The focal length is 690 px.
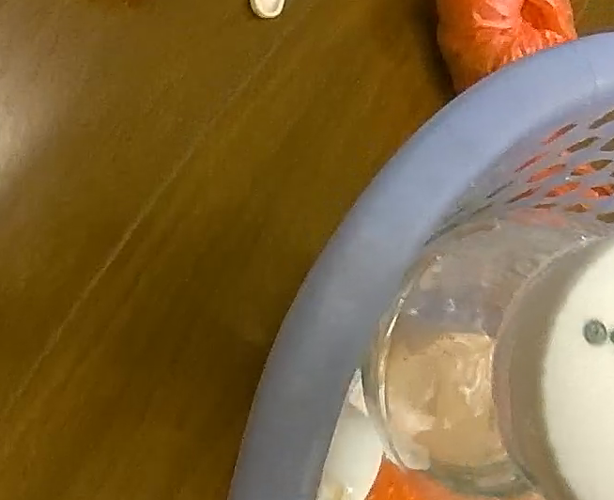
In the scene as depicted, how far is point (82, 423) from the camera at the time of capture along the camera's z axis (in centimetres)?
20.3

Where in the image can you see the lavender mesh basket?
(273, 384)

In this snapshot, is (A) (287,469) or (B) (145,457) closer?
(A) (287,469)

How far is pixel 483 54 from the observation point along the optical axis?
0.793ft

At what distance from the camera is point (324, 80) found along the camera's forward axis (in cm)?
24.2

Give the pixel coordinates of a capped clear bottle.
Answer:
(611, 384)

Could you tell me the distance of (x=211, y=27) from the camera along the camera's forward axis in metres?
0.22

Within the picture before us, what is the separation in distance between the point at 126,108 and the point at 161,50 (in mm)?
21

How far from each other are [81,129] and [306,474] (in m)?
0.14

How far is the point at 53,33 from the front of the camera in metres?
0.19

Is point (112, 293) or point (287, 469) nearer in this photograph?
point (287, 469)

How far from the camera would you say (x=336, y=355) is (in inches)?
3.46

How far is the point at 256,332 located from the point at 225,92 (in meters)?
0.08

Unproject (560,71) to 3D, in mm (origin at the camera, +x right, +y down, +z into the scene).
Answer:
(36, -26, 96)

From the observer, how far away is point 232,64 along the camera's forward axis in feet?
0.73

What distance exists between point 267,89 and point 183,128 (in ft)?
0.10

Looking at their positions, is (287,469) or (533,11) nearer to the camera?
(287,469)

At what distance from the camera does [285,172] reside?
0.24m

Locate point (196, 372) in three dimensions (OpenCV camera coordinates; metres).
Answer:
(-0.034, 0.038, 0.223)
